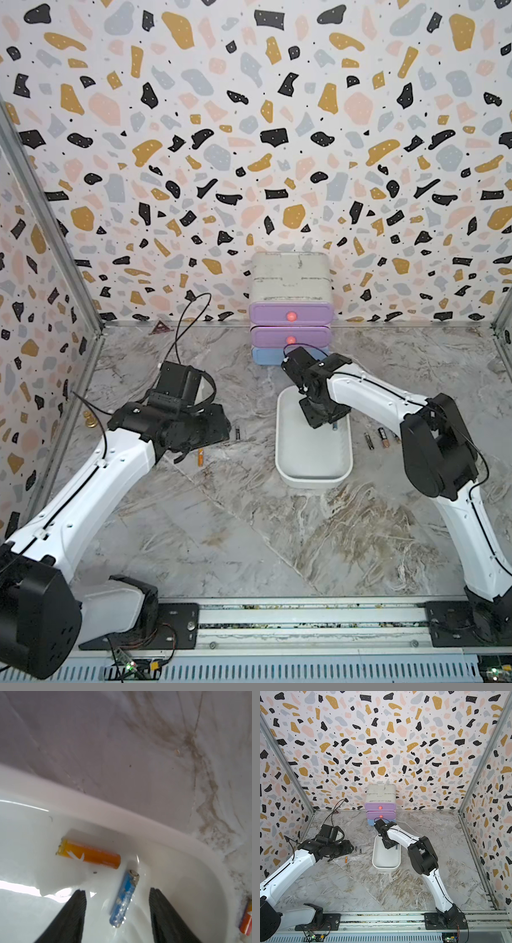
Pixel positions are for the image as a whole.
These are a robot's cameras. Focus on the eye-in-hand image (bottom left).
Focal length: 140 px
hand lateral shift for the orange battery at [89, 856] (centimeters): left: 2
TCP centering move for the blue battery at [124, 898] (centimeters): right: 0; down: 2
